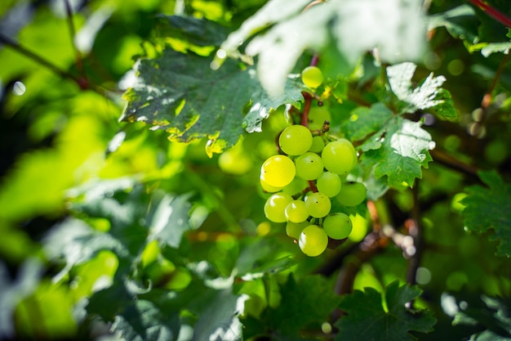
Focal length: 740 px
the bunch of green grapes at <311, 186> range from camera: 40 centimeters.
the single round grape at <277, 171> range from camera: 38 centimeters.
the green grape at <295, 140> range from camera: 38 centimeters.
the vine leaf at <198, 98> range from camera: 42 centimeters.
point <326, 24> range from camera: 35 centimeters.
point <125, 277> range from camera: 49 centimeters.
